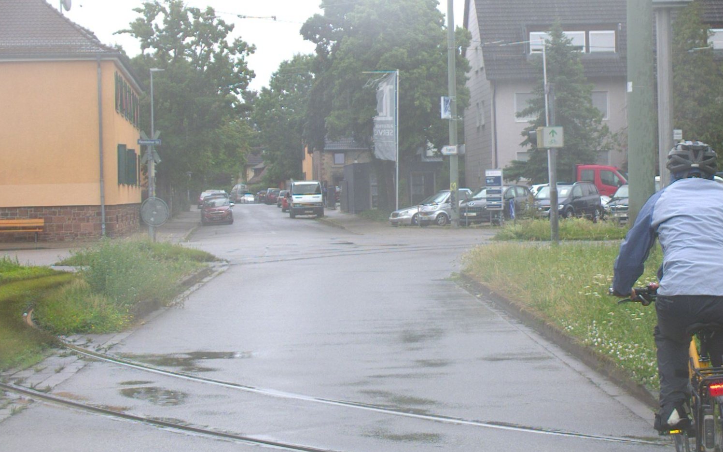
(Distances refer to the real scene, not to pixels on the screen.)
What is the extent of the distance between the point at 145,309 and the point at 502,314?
14.4 feet

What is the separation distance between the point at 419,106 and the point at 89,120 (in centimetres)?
2136

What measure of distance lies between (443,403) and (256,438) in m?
2.00

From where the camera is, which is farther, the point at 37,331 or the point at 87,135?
the point at 87,135

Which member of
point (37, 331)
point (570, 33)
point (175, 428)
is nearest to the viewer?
point (175, 428)

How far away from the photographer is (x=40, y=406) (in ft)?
39.7

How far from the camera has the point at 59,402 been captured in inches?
478

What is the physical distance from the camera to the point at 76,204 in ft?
198

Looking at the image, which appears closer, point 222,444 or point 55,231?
point 222,444

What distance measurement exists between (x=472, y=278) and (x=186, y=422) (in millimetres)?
18451

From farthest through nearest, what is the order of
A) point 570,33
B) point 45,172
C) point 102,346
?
point 570,33, point 45,172, point 102,346

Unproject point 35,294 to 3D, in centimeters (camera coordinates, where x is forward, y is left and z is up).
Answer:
(2463, 484, -102)

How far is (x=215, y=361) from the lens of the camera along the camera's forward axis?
49.3ft

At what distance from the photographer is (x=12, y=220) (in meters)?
59.9

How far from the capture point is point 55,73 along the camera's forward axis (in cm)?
6008

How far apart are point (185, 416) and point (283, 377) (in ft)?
7.63

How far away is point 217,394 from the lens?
1271cm

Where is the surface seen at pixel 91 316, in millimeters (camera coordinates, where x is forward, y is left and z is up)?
(19126, 3114, -1034)

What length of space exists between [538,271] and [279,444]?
46.5ft

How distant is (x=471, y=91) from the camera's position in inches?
3047

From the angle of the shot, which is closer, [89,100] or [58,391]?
[58,391]

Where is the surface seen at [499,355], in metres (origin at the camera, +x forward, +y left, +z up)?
(15.06, -1.26, -1.17)

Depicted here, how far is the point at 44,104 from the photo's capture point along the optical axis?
60090 millimetres
